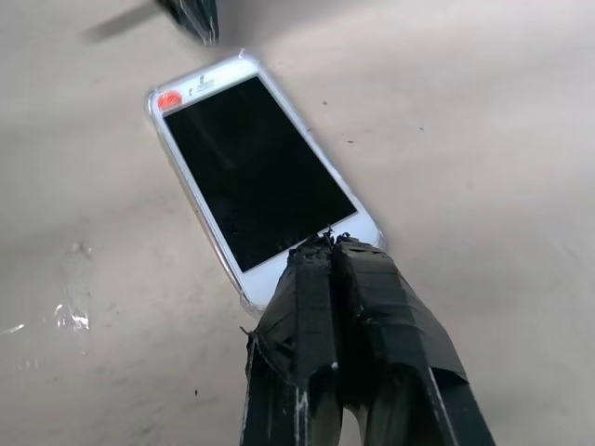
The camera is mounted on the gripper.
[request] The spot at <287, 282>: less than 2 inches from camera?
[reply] No.
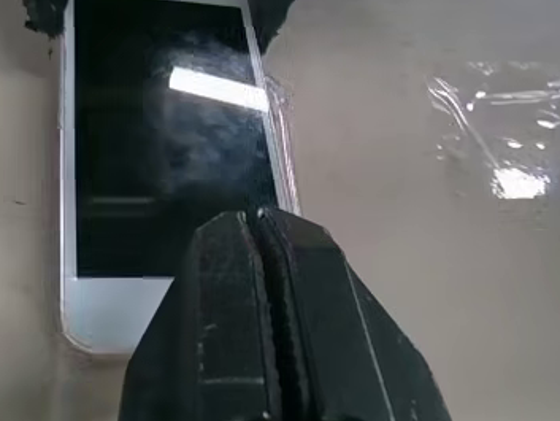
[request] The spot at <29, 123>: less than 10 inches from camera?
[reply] Yes.
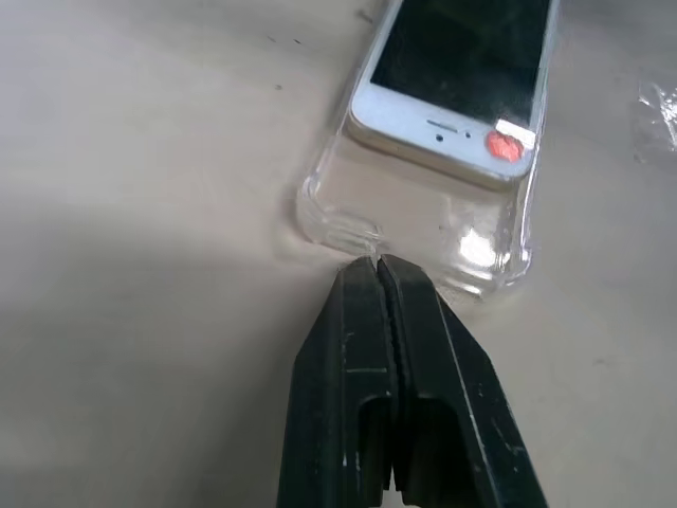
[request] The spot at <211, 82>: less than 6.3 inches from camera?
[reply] Yes.
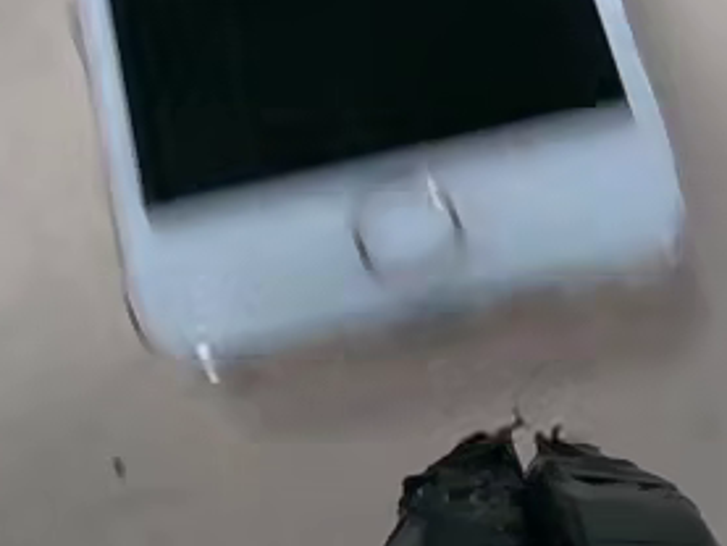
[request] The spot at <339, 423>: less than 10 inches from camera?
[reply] Yes.
